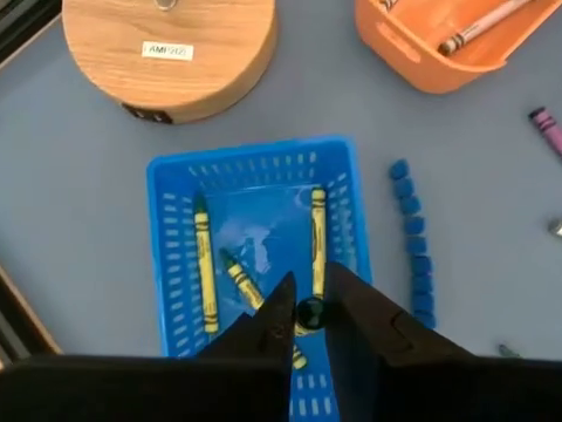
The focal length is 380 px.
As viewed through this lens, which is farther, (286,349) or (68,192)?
(68,192)

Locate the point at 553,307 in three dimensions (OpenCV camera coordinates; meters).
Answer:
(0.173, 0.062, 0.249)

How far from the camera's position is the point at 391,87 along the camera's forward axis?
0.261m

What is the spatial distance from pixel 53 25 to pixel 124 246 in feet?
0.565

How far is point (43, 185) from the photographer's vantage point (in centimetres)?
26.1

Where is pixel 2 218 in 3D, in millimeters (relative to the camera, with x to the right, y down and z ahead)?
(-201, 5, 260)

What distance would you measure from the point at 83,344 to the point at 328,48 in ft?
0.871

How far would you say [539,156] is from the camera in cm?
25.6

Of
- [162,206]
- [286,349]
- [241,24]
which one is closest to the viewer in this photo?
[286,349]

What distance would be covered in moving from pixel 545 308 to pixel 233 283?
20.0 centimetres

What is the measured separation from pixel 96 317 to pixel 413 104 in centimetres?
26.1

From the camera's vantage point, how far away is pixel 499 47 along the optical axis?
9.58 inches

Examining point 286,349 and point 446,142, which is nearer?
point 286,349

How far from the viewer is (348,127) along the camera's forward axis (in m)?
0.260

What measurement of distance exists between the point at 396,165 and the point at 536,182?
0.310 ft

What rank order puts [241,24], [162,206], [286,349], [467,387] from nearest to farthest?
[467,387] < [286,349] < [162,206] < [241,24]

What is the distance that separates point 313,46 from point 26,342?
27.9 centimetres

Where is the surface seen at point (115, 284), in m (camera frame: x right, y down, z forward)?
(-0.115, 0.051, 0.256)

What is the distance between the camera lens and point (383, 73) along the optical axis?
0.859 feet

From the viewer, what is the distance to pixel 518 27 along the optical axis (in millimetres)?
248

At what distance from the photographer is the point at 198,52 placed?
0.232m

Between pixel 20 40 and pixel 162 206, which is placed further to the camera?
pixel 20 40

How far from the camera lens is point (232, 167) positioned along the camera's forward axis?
0.218m
